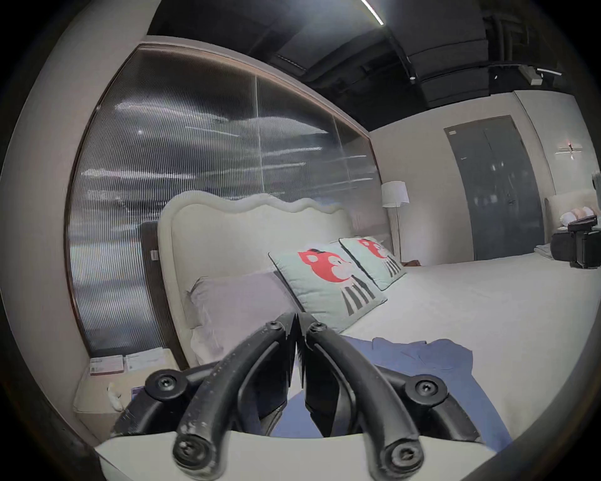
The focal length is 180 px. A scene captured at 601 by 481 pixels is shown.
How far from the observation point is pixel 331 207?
1516 mm

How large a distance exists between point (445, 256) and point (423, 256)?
1.190 ft

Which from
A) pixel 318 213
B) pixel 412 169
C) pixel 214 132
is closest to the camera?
pixel 214 132

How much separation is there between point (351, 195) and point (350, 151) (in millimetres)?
769

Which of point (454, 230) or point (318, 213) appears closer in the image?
point (318, 213)

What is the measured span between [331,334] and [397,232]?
3097mm

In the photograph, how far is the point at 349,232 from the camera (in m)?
1.602

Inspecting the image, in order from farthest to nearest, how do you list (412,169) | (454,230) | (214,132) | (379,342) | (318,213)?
(412,169) → (454,230) → (318,213) → (214,132) → (379,342)

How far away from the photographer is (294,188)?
1.312m

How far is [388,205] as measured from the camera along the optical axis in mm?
2147

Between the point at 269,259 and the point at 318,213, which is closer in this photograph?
the point at 269,259

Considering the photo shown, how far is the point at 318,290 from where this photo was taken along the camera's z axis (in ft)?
1.988

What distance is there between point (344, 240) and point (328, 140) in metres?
1.367

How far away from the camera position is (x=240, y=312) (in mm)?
530

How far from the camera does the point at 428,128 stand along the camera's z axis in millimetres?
2065

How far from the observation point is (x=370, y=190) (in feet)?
7.952

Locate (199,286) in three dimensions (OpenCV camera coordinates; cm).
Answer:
(-40.7, 18.5, 62.6)

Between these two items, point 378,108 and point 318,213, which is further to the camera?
point 378,108

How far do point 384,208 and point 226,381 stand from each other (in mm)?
3099

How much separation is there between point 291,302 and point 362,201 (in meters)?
1.900

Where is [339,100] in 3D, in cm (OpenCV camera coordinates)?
(83.8, -301.9, 303.5)

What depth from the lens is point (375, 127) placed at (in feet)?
9.061

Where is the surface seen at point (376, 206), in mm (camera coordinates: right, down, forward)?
(1124, -505, 2477)
